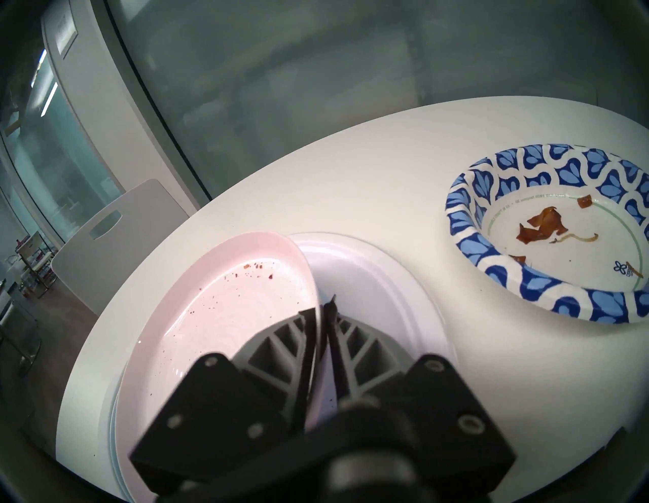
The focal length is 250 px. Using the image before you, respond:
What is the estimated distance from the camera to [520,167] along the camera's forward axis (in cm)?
18.8

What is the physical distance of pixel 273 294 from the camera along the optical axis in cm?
17.1

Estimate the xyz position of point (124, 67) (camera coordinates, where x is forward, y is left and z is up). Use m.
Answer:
(0.699, 0.706, 0.640)

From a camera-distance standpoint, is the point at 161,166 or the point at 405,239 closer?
the point at 405,239

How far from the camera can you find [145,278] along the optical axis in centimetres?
33.2

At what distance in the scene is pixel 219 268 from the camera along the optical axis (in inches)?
8.38

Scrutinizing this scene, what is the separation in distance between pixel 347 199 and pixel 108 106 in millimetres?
1123

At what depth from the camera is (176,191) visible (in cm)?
101.1

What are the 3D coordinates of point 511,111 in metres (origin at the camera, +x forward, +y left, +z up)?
(0.355, -0.320, 0.225)

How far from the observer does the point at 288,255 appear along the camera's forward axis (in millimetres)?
171

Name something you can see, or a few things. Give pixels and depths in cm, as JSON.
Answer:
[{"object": "patterned bowl", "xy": [548, 228], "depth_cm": 16.4}, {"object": "white plate", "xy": [369, 281], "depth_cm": 17.5}]

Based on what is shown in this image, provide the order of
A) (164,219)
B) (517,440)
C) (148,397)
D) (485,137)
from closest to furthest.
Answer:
(517,440), (148,397), (485,137), (164,219)

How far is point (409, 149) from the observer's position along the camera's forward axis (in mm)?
359

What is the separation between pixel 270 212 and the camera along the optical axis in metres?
0.351

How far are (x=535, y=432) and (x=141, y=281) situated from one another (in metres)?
0.439

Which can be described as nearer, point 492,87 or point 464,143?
point 464,143

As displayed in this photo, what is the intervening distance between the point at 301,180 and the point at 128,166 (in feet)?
3.490

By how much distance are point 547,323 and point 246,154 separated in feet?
3.051
